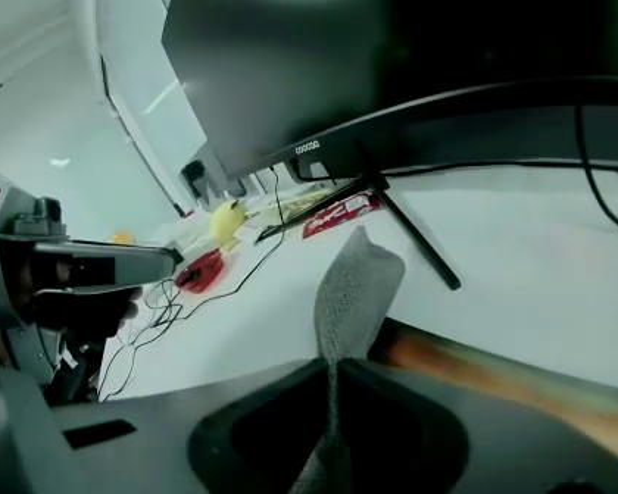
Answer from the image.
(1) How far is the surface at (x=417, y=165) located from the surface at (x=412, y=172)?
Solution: approximately 15 millimetres
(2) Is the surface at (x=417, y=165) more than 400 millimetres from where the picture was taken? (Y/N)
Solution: N
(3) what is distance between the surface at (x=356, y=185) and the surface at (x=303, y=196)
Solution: approximately 121 millimetres
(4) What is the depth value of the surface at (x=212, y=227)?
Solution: approximately 472 millimetres
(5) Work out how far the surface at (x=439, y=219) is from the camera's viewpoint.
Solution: approximately 211 millimetres
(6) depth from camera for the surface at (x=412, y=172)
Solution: approximately 332 millimetres
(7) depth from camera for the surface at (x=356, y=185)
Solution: approximately 317 millimetres
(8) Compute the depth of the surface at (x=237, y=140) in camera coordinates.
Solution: approximately 358 millimetres
